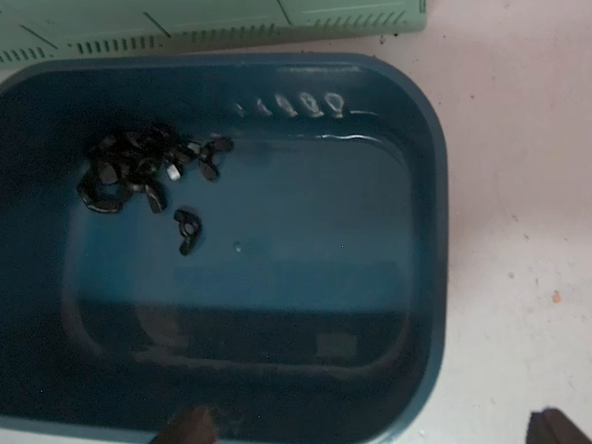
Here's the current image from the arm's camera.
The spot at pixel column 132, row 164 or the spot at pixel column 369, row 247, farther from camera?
spot at pixel column 132, row 164
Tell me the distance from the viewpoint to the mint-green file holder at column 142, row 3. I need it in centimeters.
24.5
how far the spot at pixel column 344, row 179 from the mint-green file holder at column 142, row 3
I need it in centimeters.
14.9
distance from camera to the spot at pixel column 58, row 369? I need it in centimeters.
25.6
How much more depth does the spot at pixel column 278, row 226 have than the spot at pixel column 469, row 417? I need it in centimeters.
4.6
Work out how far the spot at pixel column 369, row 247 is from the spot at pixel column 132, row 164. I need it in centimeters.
15.9
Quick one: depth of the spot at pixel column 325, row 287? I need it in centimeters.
23.5
